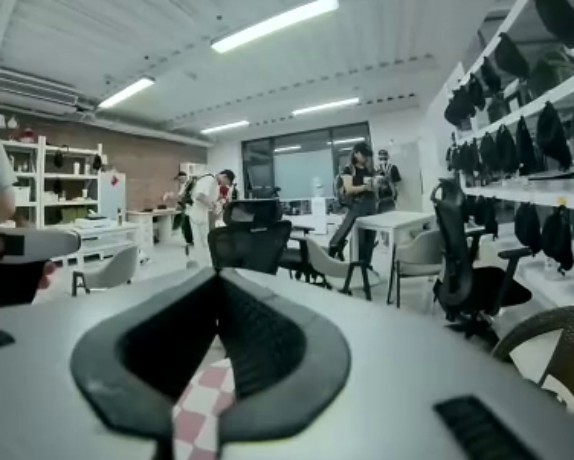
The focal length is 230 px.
[request] Depth to the point at (141,193), please. Use feet. Use a full sentence.
[reply] Along the camera's viewing axis, the point at (141,193) is 13.6 feet out.
[request] Say the depth of the point at (173,0). Use feet. Use a full sentence.
[reply] The camera is separated from the point at (173,0) by 3.7 feet.
[request] How far apart, point to point, are the point at (185,97) and the point at (112,61), in feet? Use a full sentence.
[reply] Measured in 3D, the distance from the point at (185,97) to the point at (112,61) is 5.2 feet.
[request] At what distance from the camera does the point at (185,97) appear, in feet? Use a full sentence.
[reply] The range from the camera to the point at (185,97) is 10.7 feet.
